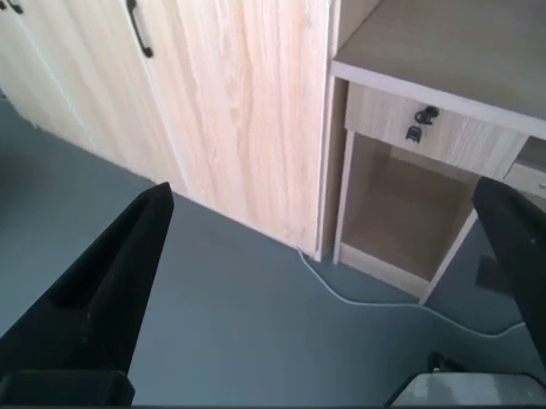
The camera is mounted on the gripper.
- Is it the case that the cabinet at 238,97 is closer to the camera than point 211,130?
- yes
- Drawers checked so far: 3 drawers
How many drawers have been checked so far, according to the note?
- 3 drawers
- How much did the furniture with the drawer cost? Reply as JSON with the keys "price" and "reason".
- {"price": null, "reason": "The photo can't show what the furniture cost, so I can't tell."}
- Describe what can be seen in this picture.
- Pale wood-look furniture stands on a plain grey floor, with tall doors on the left and a desk-like unit with a drawer and an open compartment on the right. A light-coloured cable runs across the floor in front of it. Black gripper parts show at the left and right edges.
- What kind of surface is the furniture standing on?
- A plain grey floor.
